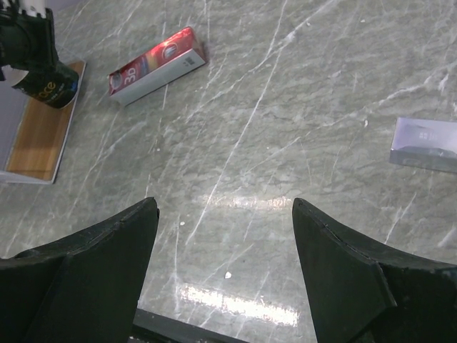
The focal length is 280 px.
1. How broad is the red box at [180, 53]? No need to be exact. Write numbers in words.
Seven centimetres
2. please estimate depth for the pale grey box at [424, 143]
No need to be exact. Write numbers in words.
Twenty-seven centimetres
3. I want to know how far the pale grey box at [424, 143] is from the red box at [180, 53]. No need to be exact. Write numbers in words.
Thirty-eight centimetres
